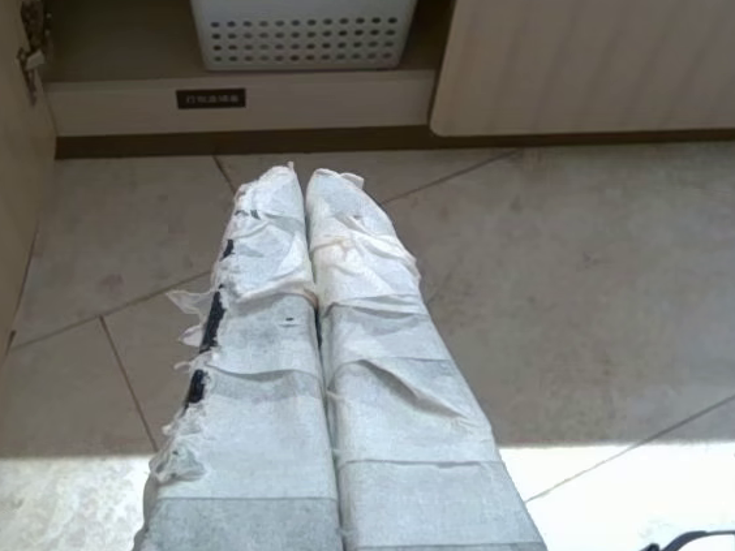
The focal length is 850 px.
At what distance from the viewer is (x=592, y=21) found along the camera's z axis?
80.2cm

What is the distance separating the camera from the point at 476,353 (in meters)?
0.829

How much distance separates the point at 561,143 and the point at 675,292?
0.209m

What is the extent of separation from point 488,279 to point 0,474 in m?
0.499

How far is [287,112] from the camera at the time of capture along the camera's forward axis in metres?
0.885

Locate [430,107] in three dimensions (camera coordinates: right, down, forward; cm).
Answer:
(6.2, -17.2, 88.9)

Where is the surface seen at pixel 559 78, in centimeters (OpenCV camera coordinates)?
(18.3, -19.2, 86.0)

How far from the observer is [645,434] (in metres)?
0.796

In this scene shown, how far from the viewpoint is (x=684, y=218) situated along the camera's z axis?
937 mm

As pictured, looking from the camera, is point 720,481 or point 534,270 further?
point 534,270

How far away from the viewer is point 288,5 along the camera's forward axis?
83.2 cm

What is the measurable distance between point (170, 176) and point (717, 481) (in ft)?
1.960

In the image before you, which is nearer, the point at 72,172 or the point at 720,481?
the point at 720,481

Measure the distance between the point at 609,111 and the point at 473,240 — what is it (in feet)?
0.615

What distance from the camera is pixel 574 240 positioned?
2.992 ft

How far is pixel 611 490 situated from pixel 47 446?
49.2 centimetres

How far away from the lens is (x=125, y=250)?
855 mm

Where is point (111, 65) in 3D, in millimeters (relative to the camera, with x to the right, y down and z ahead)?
(-272, -224, 872)

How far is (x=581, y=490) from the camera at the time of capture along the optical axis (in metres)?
0.763

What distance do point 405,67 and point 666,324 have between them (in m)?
0.356

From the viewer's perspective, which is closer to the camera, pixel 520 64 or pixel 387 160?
pixel 520 64
